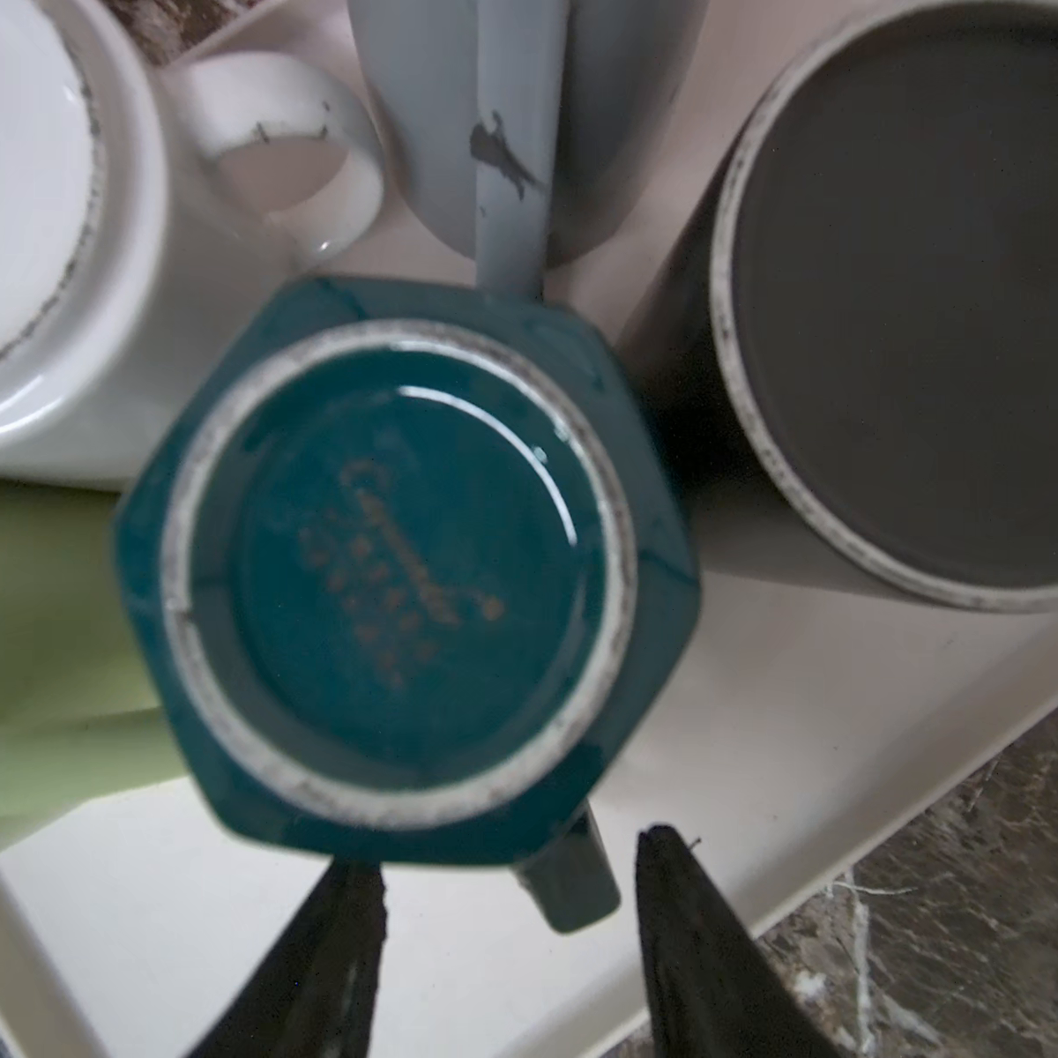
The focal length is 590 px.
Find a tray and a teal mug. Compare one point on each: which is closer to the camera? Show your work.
Tray: pixel (833, 707), depth ≈ 17.2 cm
Teal mug: pixel (404, 556), depth ≈ 6.1 cm
Depths: 6.1 < 17.2
Answer: teal mug
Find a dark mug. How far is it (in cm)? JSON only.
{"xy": [963, 343], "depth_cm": 7.8}
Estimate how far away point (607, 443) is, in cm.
6.0
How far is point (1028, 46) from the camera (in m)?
0.078
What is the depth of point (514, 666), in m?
0.060
